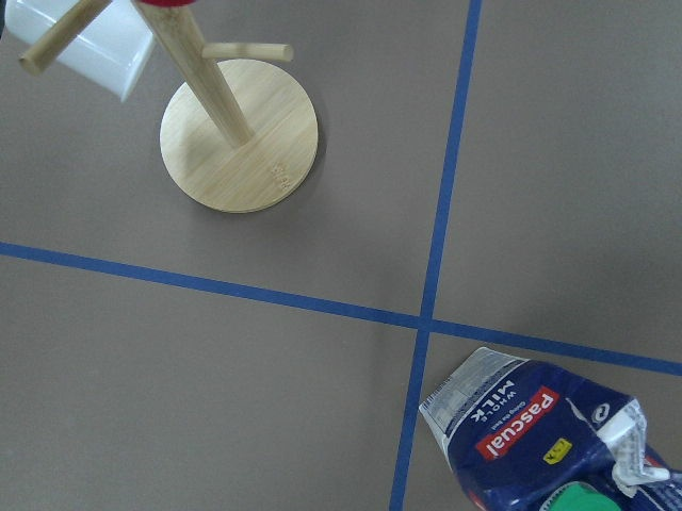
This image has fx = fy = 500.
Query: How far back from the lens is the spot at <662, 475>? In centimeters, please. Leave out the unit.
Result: 18.2
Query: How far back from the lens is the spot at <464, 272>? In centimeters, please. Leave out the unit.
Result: 39.2
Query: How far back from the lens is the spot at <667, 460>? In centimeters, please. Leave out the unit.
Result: 37.4
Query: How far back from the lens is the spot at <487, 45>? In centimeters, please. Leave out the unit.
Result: 41.3
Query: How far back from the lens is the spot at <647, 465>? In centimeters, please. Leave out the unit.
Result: 18.6
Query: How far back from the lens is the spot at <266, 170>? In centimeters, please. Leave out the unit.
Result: 39.1
